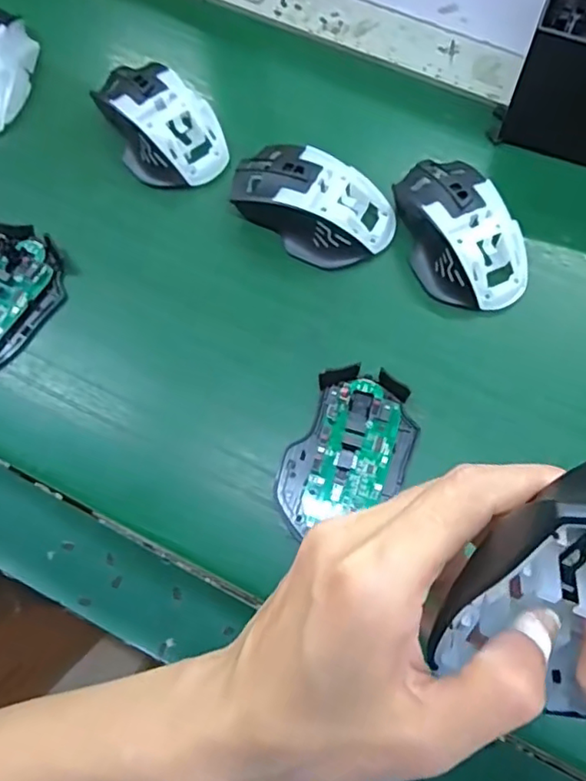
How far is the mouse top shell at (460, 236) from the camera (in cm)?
39.4
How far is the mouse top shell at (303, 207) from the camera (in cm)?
40.2
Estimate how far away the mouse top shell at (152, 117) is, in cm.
42.6
